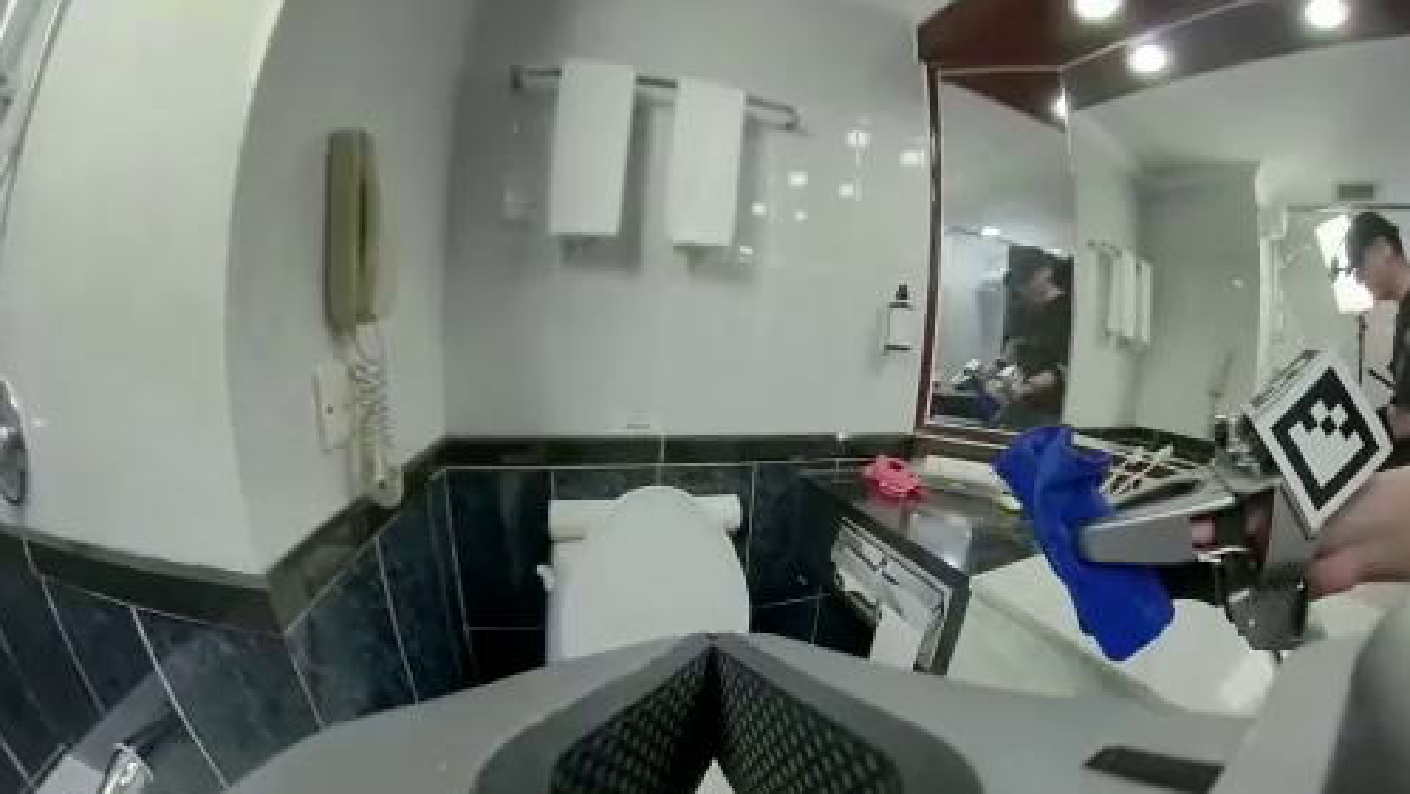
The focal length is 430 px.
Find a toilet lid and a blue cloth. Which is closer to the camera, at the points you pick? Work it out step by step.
Toilet lid: at (656, 569), depth ≈ 74.5 cm
Blue cloth: at (1066, 490), depth ≈ 21.1 cm
Compare the depths: 21.1 < 74.5
Answer: blue cloth
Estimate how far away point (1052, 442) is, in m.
0.222
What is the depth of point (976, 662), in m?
0.526
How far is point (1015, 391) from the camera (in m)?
0.993
